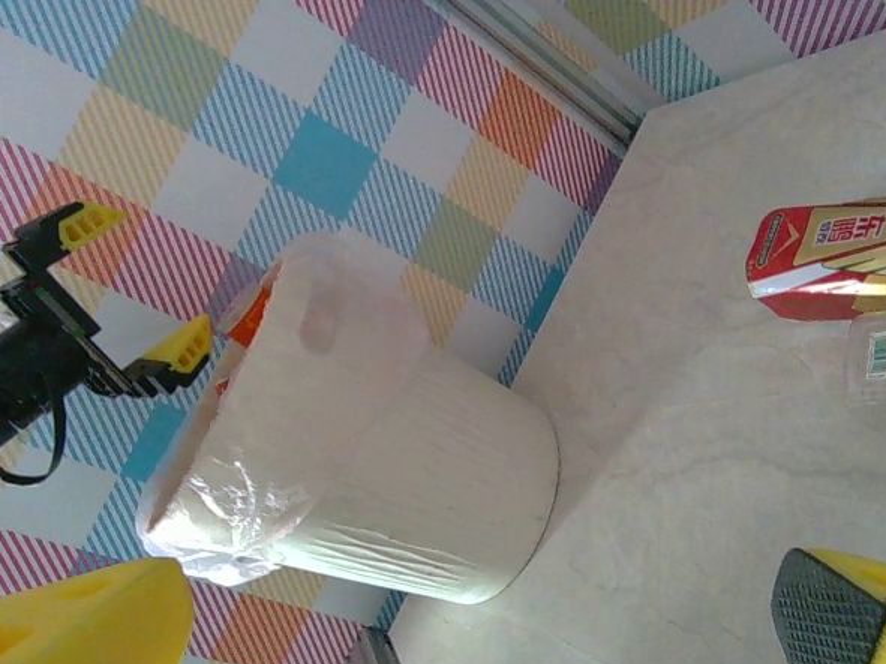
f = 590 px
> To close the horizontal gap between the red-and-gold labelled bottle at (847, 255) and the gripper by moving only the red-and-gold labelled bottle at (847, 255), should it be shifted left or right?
left
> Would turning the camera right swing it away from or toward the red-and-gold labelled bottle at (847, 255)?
toward
